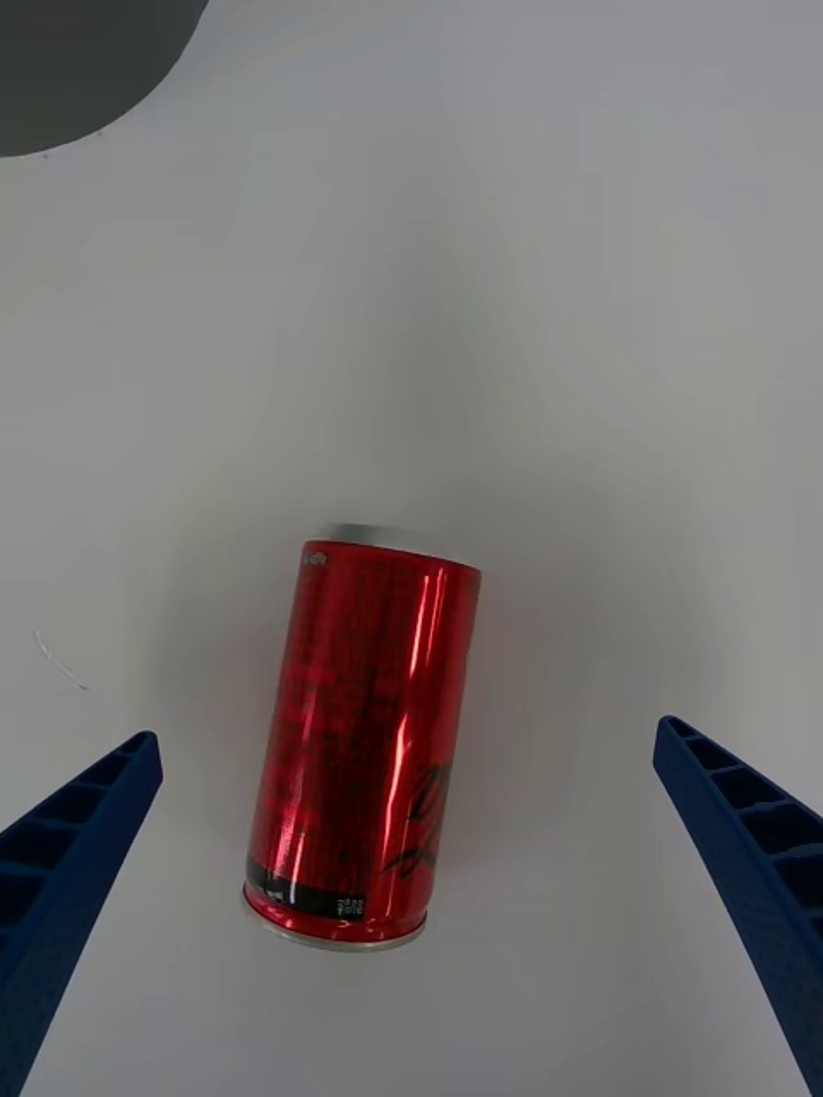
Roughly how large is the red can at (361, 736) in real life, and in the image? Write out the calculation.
Actual size ≈ 12.0 cm
Edges: (328, 944), (395, 529)
Apparent size = √((395 - 328)² + (944 - 529)²) = 420 px
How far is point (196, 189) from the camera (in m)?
0.24
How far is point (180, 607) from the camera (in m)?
0.22
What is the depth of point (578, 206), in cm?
23.2
